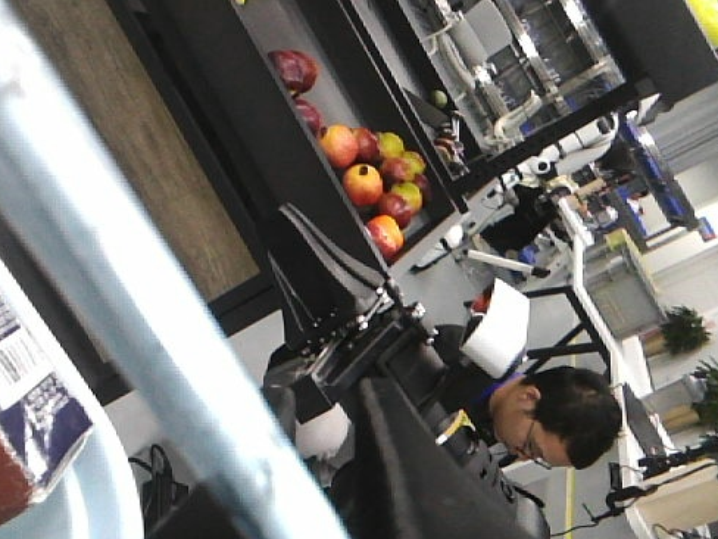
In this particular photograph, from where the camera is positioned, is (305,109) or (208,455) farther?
(305,109)

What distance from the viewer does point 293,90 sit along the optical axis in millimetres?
1239

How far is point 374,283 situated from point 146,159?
37.76 inches

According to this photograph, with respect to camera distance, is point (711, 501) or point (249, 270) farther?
point (711, 501)

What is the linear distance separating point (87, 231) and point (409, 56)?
2.449m

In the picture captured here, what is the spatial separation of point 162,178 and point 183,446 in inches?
49.41

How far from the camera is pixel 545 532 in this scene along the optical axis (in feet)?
1.674

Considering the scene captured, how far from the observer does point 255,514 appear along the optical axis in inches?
2.56

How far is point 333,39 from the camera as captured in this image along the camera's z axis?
165.7 centimetres

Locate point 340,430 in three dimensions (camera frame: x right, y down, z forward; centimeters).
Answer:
(-1.0, 8.6, 39.2)

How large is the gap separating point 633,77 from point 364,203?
1.998 ft

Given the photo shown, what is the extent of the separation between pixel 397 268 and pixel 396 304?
81.9 centimetres

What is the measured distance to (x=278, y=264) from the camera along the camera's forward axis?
1.283 ft

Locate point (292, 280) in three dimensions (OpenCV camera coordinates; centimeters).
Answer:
(-3.7, 0.6, 39.2)

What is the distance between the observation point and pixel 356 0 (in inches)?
83.41

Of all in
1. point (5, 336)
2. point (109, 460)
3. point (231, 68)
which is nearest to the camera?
point (5, 336)

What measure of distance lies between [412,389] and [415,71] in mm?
2123

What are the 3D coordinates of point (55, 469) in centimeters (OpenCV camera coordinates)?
(-9.1, 6.0, 21.6)

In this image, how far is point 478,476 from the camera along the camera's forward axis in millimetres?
462

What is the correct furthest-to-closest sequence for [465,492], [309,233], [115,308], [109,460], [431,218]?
[431,218], [309,233], [109,460], [465,492], [115,308]

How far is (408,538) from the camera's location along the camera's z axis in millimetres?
71

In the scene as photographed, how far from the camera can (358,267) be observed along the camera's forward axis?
40.3 cm

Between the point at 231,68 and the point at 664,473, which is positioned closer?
the point at 231,68
